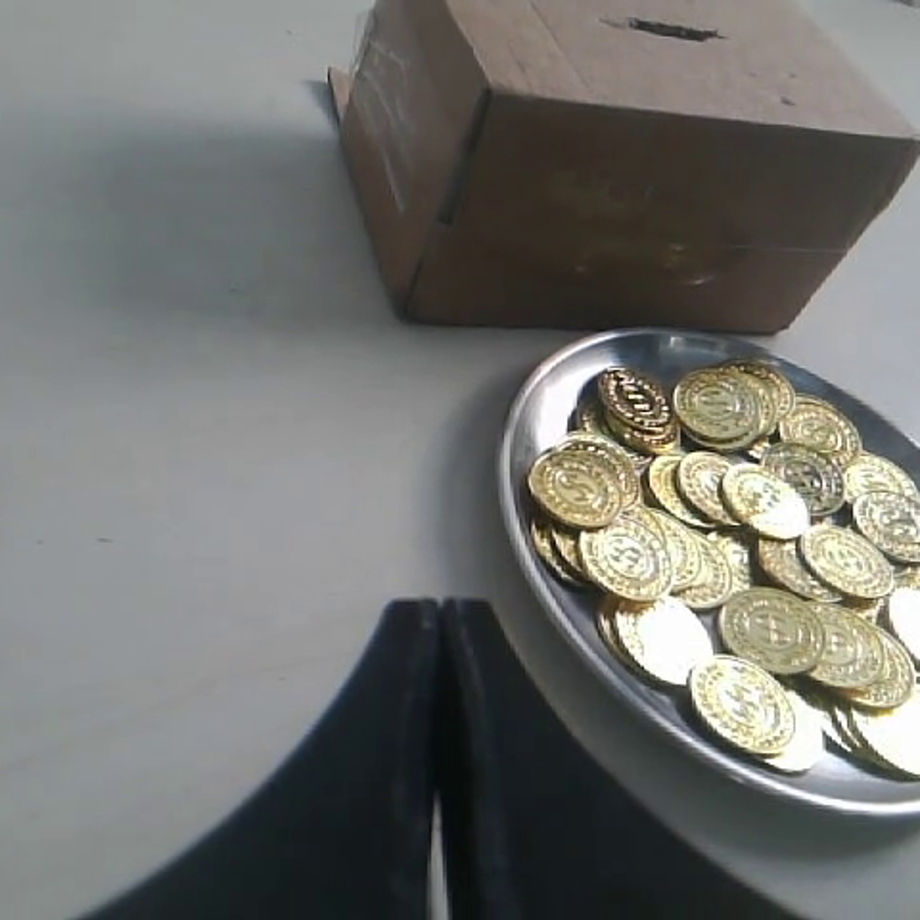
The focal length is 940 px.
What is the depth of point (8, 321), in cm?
32.4
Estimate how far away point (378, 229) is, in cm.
40.0
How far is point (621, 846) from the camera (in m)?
0.067
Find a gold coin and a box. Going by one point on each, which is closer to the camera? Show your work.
Gold coin: pixel (742, 704), depth: about 28.8 cm
Box: pixel (572, 163), depth: about 33.8 cm
Compare the depths: 28.8 < 33.8
Closer: gold coin
